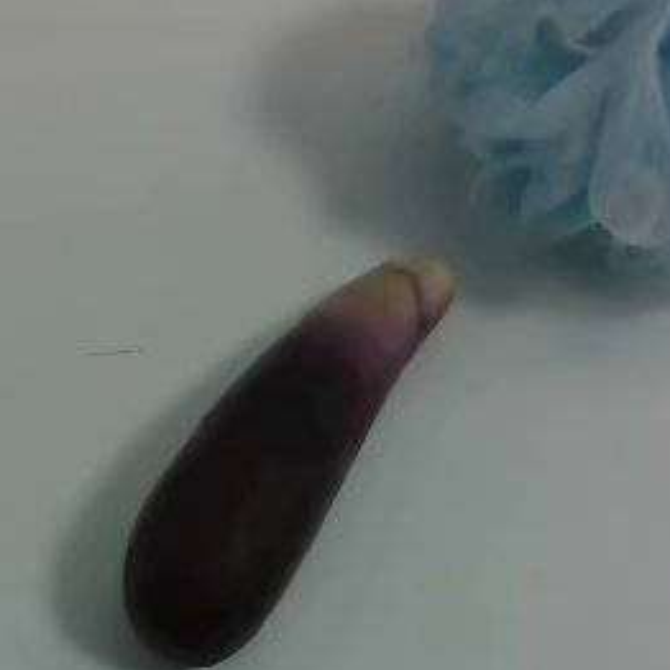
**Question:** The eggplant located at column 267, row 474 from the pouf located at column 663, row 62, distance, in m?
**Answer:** It comes to 0.150 m.

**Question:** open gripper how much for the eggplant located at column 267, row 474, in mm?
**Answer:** Somewhere near 39 mm.

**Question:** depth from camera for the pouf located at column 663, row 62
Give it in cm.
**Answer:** The camera is 40.6 cm from the pouf located at column 663, row 62.

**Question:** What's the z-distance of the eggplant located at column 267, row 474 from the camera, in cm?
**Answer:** 38.7 cm or so.

